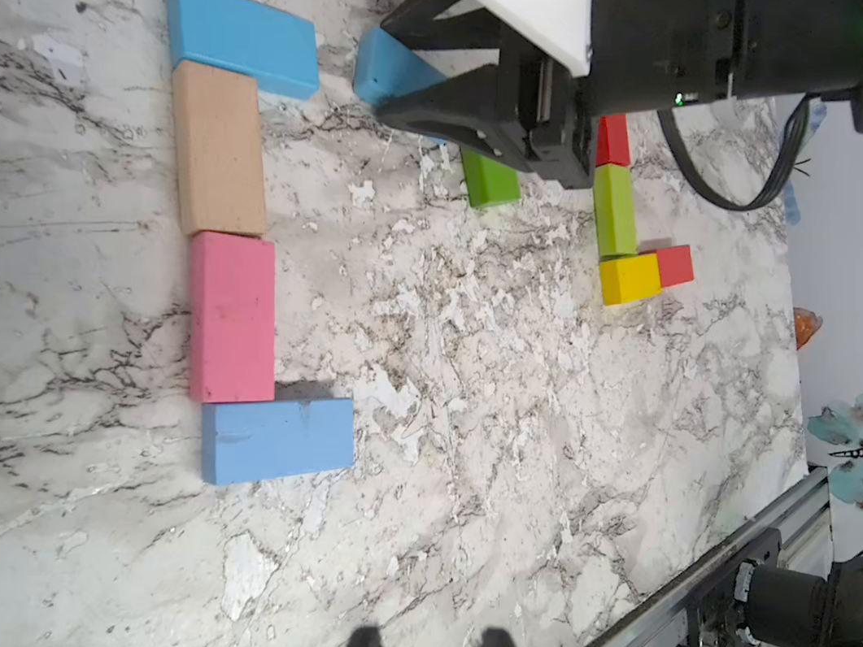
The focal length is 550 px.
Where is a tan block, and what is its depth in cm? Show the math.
Position in the image: (214, 94)
Edges: (214, 67), (223, 231)
Span in pixels = sqrt((223 - 214)^2 + (231 - 67)^2) = 164 px
Physical span: about 6.1 cm
Distance from the camera = focal length * physical span / span in pixels = 550 * 6.1 / 164 = 20.5 cm
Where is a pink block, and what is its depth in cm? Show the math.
Position in the image: (230, 263)
Edges: (232, 235), (232, 401)
Span in pixels = 401 - 235 = 166 px
Physical span: about 6.0 cm
Distance from the camera = focal length * physical span / span in pixels = 550 * 6.0 / 166 = 19.9 cm
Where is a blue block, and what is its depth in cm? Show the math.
Position in the image: (235, 33)
Edges: (169, 19), (316, 60)
Span in pixels = sqrt((316 - 169)^2 + (60 - 19)^2) = 153 px
Physical span: about 5.9 cm
Distance from the camera = focal length * physical span / span in pixels = 550 * 5.9 / 153 = 21.2 cm
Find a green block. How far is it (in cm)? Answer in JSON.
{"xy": [615, 182], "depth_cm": 39.5}
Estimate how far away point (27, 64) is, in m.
0.185
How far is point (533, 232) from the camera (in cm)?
35.4
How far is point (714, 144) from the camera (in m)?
0.547
